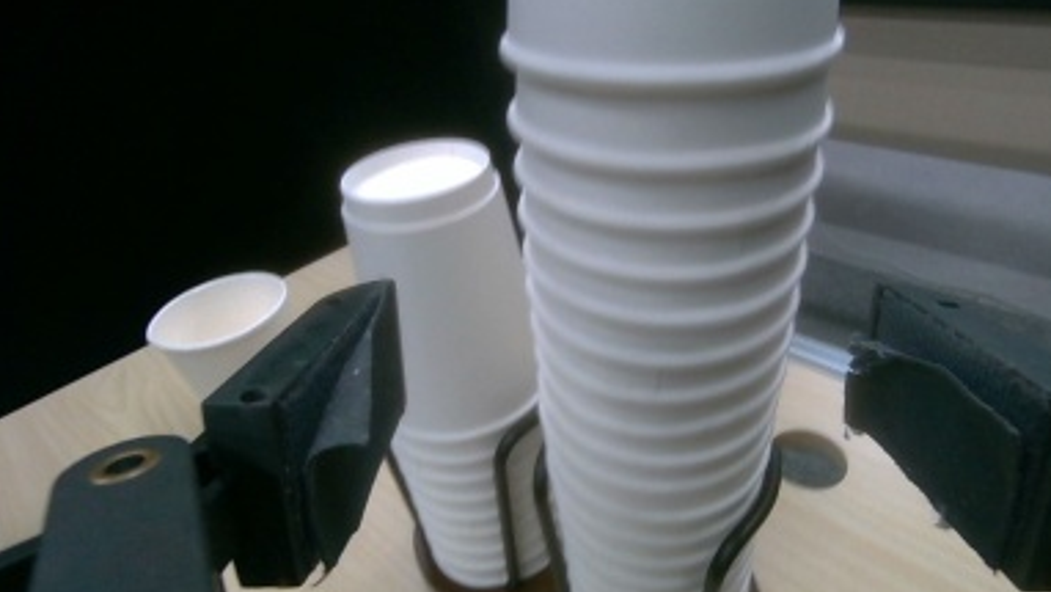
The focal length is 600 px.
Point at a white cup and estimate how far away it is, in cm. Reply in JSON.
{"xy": [221, 320], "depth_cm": 43.9}
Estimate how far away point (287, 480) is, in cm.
6.4
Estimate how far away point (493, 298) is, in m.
0.240
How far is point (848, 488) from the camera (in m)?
0.365
